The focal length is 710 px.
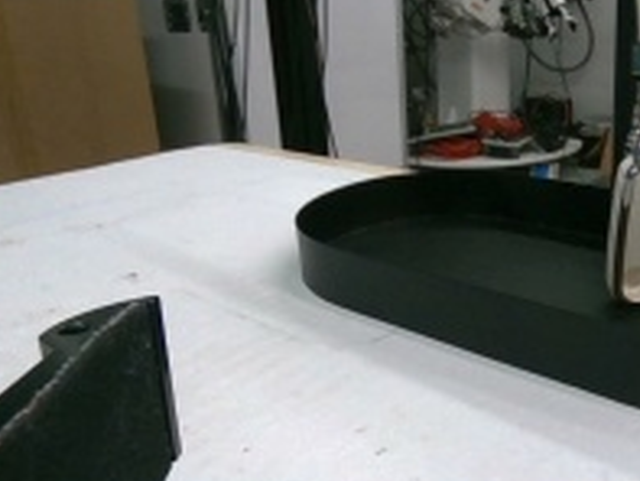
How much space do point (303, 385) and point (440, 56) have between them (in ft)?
9.96

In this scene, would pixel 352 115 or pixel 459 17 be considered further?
pixel 459 17

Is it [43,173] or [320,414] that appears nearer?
[320,414]

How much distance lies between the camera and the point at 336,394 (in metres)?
0.26

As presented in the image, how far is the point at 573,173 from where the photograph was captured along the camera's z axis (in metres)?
2.97

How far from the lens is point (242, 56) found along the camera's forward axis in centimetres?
187.0

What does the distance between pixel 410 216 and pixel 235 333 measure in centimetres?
16.7

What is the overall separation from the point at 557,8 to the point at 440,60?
56.4cm

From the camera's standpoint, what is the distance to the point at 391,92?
2.69 m

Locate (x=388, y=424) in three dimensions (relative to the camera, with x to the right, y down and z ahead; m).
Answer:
(0.023, 0.062, 0.234)

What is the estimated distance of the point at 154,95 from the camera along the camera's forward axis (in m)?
2.59

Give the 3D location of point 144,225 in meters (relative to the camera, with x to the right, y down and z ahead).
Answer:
(-0.113, -0.008, 0.493)

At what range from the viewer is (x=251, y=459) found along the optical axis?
0.23 meters

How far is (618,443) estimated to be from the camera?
8.14 inches

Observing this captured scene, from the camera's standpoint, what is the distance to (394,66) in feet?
8.74

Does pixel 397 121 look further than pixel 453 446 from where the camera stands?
Yes

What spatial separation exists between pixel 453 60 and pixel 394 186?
2.81 meters

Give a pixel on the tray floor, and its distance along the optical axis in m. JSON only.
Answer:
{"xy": [550, 277], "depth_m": 0.339}
